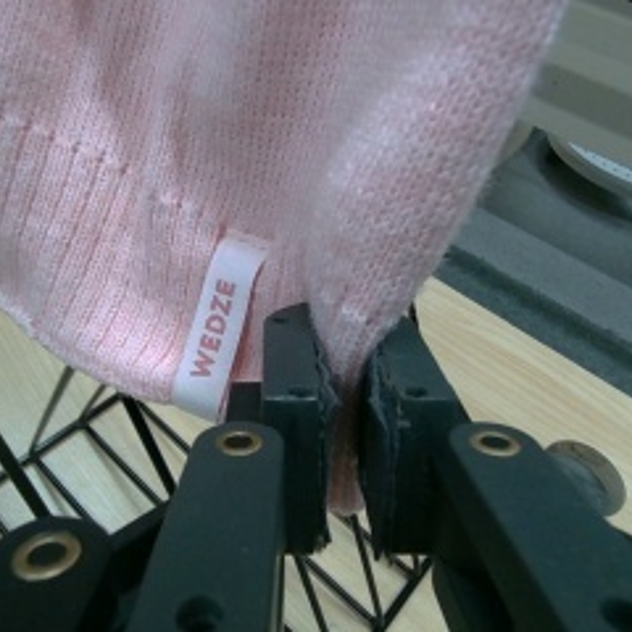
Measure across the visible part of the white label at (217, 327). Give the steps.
Real size ≈ 4.2 cm
Opposite edges: (194, 412), (243, 234)
Size in the image = √((243 − 194)² + (412 − 234)²) = 185 px
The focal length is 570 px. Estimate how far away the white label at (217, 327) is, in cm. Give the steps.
Distance from the camera = focal length × real size / size in the image = 570 × 4.2 / 185 = 12.9 cm
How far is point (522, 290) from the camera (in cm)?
135.6
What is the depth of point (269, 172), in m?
0.112
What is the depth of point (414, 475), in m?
0.077
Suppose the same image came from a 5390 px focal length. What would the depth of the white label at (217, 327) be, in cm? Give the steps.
Distance from the camera = focal length × real size / size in the image = 5390 × 4.2 / 185 = 122.4 cm
